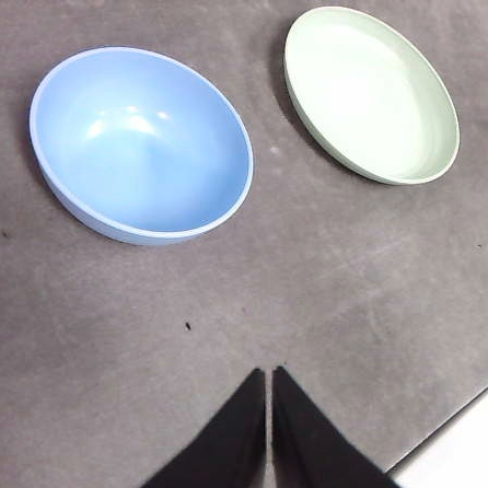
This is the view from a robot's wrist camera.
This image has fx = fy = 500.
Operator: With respect to the gripper, is the plate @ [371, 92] located on the left or on the right?
Robot: right
Operator: where's the bowl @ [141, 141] from the tool tip, lateral vertical and depth
Robot: left by 93 millimetres; up by 28 millimetres; forward by 259 millimetres
Operator: tell me up or down in the wrist image to point at the plate
Robot: up
